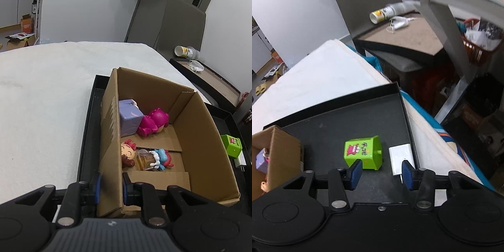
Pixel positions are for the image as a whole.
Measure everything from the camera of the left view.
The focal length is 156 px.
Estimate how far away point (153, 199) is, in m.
0.078
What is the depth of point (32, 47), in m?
0.384
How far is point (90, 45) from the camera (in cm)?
45.0
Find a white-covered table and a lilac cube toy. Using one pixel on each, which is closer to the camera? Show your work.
White-covered table: pixel (19, 117), depth ≈ 23.1 cm
Lilac cube toy: pixel (130, 120), depth ≈ 21.0 cm
Compare the depths: 21.0 < 23.1
Closer: lilac cube toy
